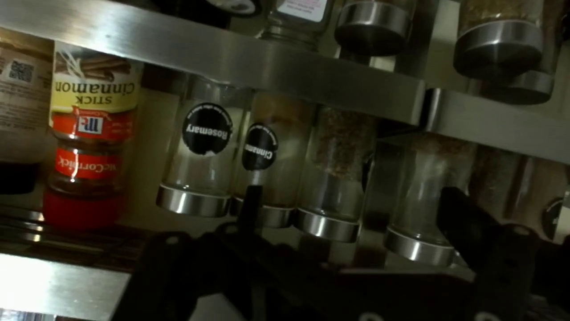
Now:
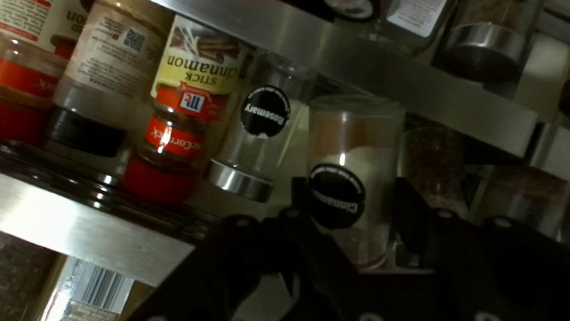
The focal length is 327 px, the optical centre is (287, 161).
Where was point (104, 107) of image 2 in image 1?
[3, 145]
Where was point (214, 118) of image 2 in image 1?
[122, 136]
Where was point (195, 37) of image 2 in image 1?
[76, 59]
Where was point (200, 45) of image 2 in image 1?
[83, 67]
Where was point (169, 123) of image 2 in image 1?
[75, 149]
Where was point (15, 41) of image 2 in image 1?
out of view
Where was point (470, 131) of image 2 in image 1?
[364, 109]
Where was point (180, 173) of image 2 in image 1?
[98, 197]
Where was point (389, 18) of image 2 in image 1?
[279, 8]
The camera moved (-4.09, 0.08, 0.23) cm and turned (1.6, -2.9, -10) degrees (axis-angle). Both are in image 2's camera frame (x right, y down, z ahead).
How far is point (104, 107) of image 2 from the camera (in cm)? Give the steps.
Match in image 1: (3, 145)
Lens distortion: small
With the camera's turn undone = (3, 145) rotated by (-1.6, 2.9, 10) degrees = (37, 109)
Disparity in x = 37 - 104 = -67 px
Pixels from centre = 37 - 287 = -250 px
Depth = (focal length * move right - pixels from centre * move ahead) / disparity = (327 * (-4.09) - (-250) * 0.23) / (-67) = (-1337.43 - (-57.5)) / (-67) = -1279.93 / (-67) = 19.1 cm
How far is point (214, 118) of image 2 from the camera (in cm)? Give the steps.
Match in image 1: (122, 136)
Lens distortion: small
With the camera's turn undone = (122, 136) rotated by (-1.6, 2.9, 10) degrees = (148, 120)
Disparity in x = 148 - 214 = -66 px
Pixels from centre = 148 - 287 = -139 px
Depth = (focal length * move right - pixels from centre * move ahead) / disparity = (327 * (-4.09) - (-139) * 0.23) / (-66) = (-1337.43 - (-31.97)) / (-66) = -1305.46 / (-66) = 19.8 cm
